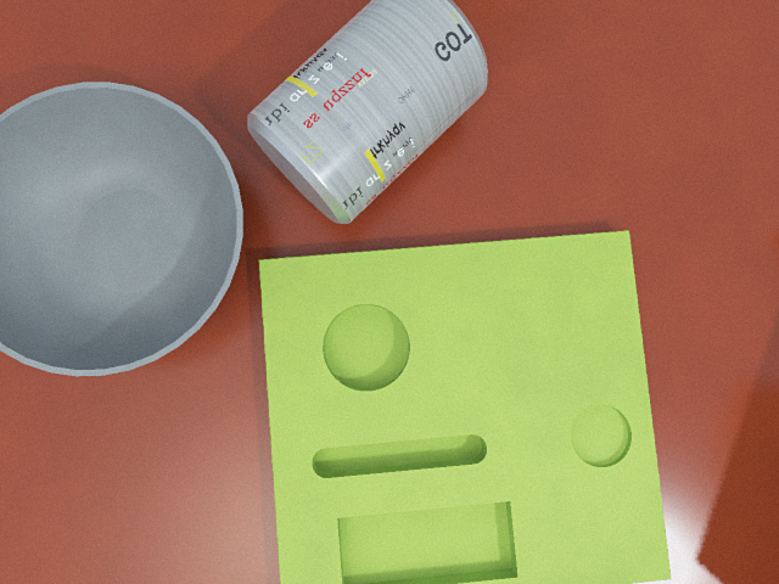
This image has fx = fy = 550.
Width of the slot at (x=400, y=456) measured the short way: 1.6 cm
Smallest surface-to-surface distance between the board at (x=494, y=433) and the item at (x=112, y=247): 1.6 cm
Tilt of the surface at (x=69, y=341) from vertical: 36 deg
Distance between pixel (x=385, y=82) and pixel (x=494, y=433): 19.0 cm
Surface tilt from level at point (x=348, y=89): 1 deg
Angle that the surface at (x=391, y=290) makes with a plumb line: 90 deg
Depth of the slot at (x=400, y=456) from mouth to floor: 1.3 cm
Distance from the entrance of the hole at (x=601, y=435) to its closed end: 0.5 cm
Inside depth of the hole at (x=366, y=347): 1.3 cm
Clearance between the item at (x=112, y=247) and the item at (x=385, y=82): 1.7 cm
